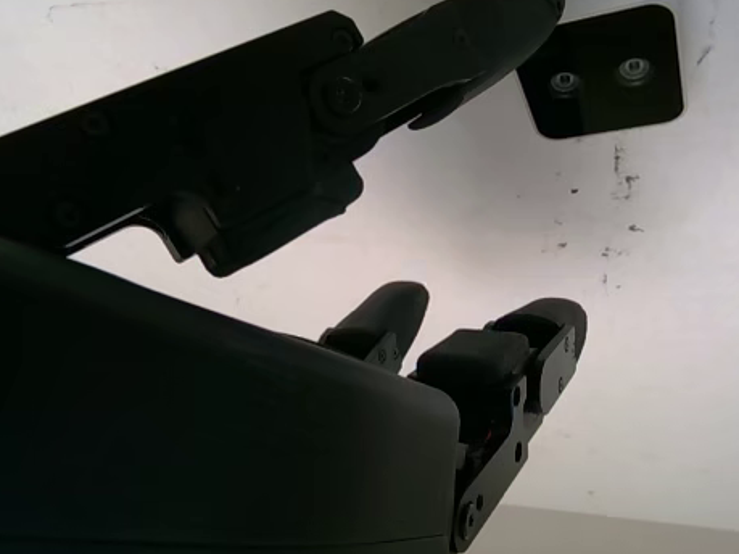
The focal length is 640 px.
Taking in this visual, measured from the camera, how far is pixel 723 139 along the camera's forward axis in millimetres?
193

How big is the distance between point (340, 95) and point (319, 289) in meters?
0.256

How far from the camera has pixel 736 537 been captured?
64.6cm

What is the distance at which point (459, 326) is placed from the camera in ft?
1.145

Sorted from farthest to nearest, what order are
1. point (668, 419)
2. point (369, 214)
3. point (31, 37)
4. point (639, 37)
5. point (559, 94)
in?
1. point (668, 419)
2. point (369, 214)
3. point (31, 37)
4. point (559, 94)
5. point (639, 37)

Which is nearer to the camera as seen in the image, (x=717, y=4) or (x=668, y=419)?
(x=717, y=4)

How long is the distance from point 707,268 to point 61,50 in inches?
10.37

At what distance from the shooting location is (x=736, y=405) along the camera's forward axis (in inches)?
14.56

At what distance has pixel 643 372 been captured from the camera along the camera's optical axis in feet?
1.164

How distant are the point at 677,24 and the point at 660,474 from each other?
46.1 cm

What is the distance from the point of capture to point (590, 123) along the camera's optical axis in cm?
18.2

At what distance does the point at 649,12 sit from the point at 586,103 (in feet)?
0.114

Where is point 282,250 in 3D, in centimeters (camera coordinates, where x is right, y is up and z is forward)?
(-4.2, 1.3, 31.6)

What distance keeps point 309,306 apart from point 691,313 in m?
0.200

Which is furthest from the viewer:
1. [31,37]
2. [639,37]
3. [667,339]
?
[667,339]

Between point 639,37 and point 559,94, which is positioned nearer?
point 639,37

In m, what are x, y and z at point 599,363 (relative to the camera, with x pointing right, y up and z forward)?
(0.131, -0.049, 0.356)

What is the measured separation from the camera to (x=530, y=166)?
0.225 meters

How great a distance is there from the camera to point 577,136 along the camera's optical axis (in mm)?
189

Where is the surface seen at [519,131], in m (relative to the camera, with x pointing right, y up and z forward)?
(0.051, 0.050, 0.210)

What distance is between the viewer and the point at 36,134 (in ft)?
0.239

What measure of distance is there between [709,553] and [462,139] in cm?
67.5

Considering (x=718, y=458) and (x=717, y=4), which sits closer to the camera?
(x=717, y=4)
